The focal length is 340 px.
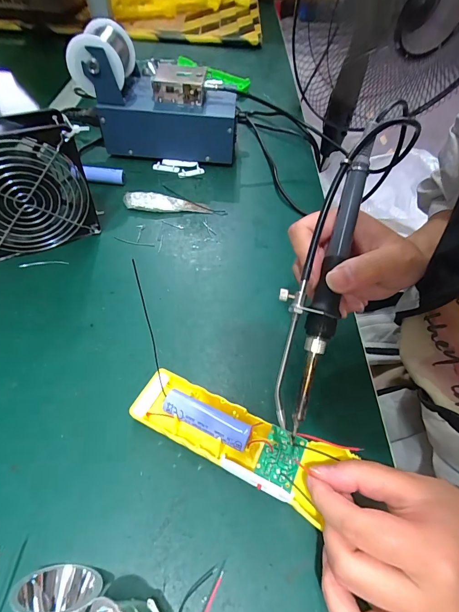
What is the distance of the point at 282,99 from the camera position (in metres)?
0.66

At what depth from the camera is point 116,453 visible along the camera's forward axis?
251 mm

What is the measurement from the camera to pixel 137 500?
0.767 feet

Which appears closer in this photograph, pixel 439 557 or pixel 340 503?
pixel 439 557

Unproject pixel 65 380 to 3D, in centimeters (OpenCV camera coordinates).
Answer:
(-13.6, 6.1, 28.3)

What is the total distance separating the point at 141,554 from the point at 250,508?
0.245ft

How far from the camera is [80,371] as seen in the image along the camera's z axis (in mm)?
289

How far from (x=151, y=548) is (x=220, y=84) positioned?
51.8 cm

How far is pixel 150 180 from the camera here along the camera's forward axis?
1.494 feet

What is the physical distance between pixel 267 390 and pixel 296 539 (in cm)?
10.4

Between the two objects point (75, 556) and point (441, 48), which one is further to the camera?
point (441, 48)

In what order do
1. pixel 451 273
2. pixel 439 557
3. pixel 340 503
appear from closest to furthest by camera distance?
pixel 439 557 → pixel 340 503 → pixel 451 273

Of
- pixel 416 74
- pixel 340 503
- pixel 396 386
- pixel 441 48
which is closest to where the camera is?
pixel 340 503

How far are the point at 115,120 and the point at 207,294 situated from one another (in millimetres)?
279

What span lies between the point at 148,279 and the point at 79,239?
10.1cm

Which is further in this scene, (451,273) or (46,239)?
(46,239)

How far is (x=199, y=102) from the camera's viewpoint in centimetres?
45.1

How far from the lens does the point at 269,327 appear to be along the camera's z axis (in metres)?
0.33

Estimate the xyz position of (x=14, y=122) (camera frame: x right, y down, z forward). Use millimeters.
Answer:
(-192, -164, 303)

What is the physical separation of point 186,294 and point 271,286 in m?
0.09

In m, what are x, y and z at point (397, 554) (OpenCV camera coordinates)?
(0.082, 0.120, 0.165)

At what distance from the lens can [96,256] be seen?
0.37 m

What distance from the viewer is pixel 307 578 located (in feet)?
0.70
